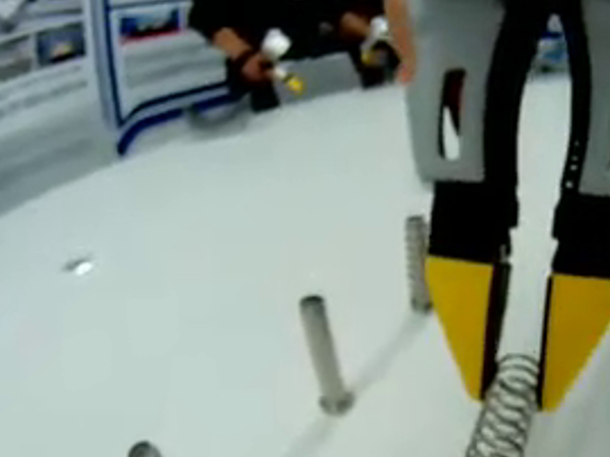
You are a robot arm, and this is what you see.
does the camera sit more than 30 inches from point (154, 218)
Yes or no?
no
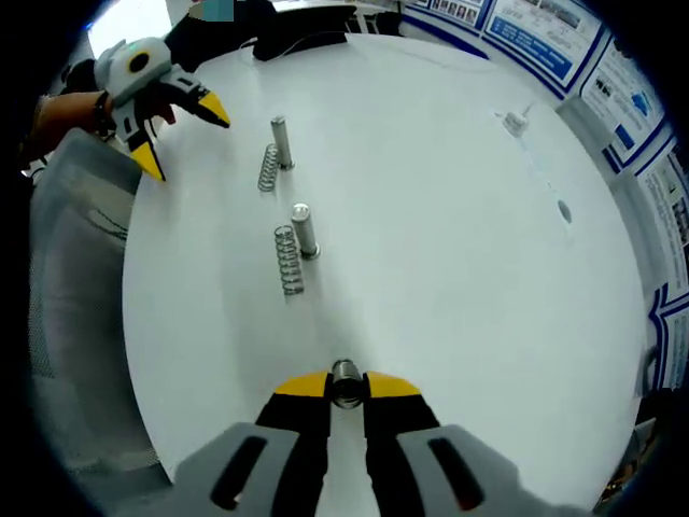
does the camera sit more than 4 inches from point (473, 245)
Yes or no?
yes
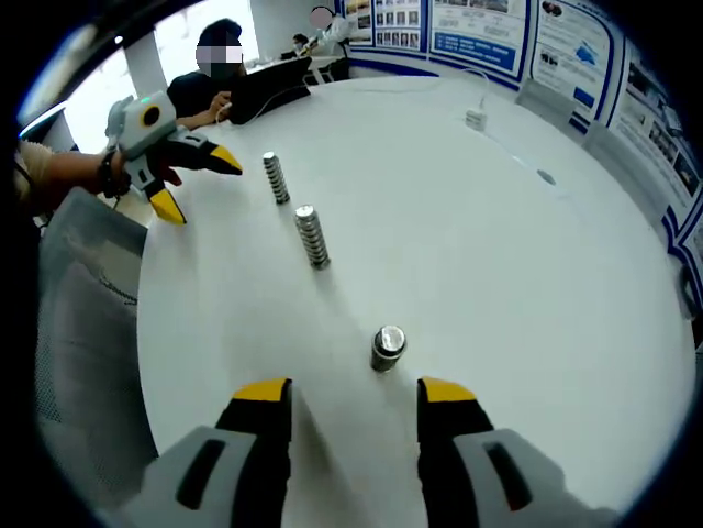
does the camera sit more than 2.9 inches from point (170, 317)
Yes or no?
yes
